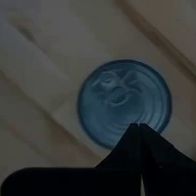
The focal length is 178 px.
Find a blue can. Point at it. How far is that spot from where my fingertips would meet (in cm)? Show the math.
Where the fingertips would meet: at (138, 129), depth ≈ 10.9 cm
Blue can: at (123, 103), depth ≈ 19.3 cm
Ahead = object depth - fingertip depth = 19.3 - 10.9 = 8.4 cm
Right of the fingertips ≈ -0.8 cm
Down from the fingertips ≈ -1.3 cm
Distance = sqrt(ahead^2 + right^2 + down^2) = sqrt(8.4^2 + (-0.8)^2 + (-1.3)^2) = 8.5 cm
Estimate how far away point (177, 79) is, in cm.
19.0
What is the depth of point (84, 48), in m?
0.184
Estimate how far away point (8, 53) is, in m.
0.184
